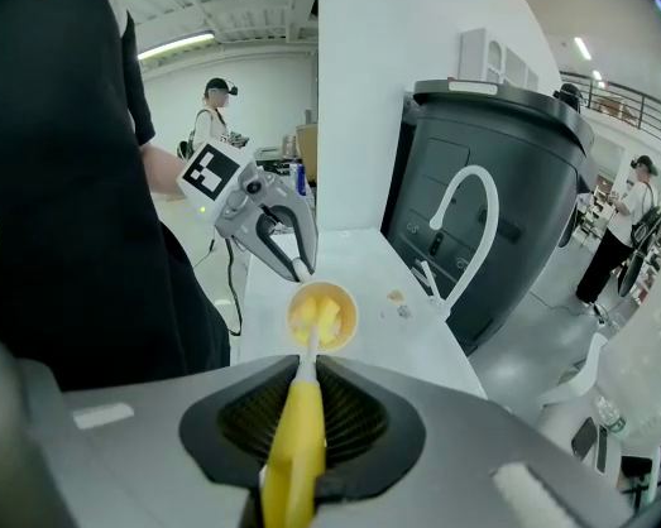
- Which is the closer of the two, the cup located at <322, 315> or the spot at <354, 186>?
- The cup located at <322, 315>.
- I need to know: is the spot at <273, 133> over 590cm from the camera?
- Nope.
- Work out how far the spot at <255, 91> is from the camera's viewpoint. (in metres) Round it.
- 2.58m or so.
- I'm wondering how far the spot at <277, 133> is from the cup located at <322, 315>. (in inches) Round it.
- They're about 159in apart.
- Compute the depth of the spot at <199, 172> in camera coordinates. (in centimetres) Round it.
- I'd estimate 17cm.
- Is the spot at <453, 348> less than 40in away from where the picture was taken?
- Yep.
